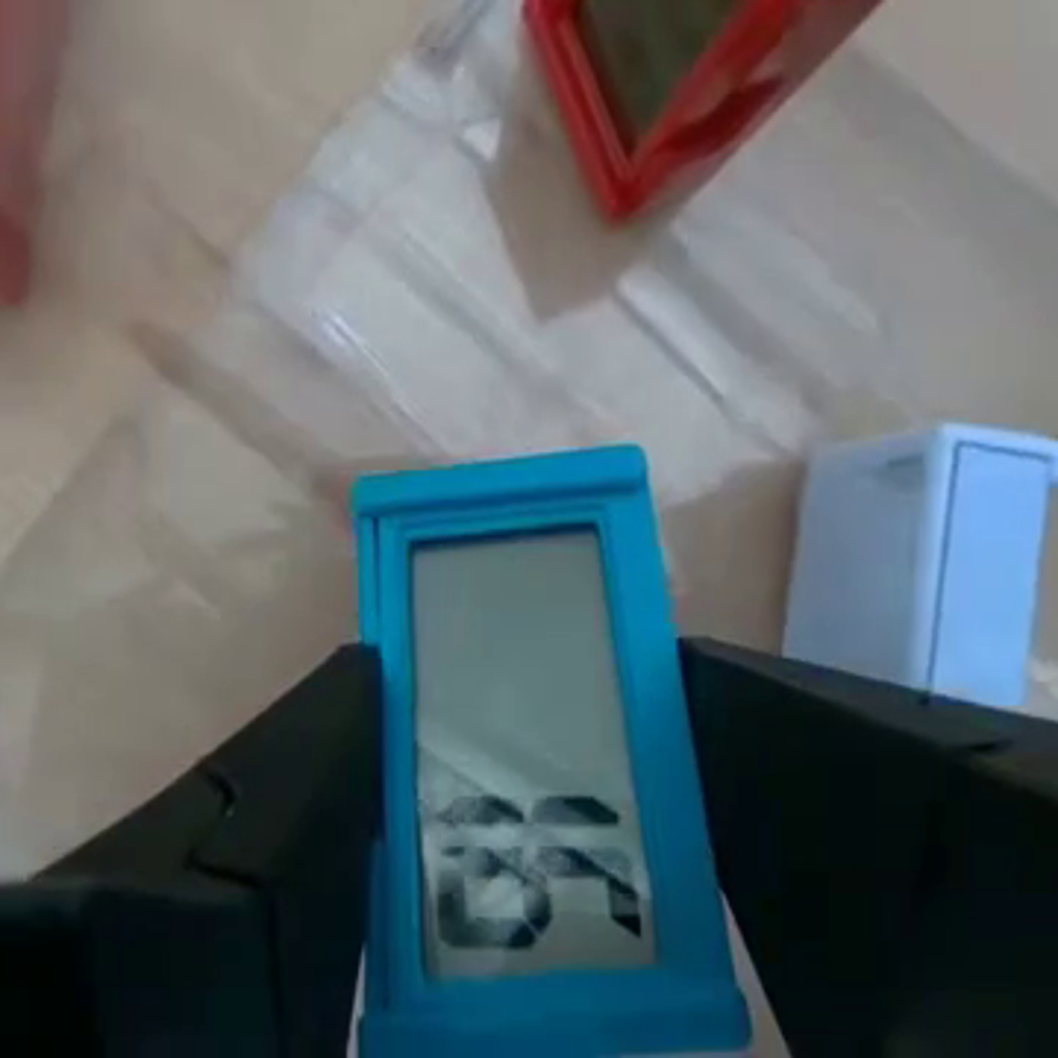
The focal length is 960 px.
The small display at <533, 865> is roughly 20 mm across.
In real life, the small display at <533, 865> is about 42 mm long.
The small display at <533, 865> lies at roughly 89 mm from the camera.
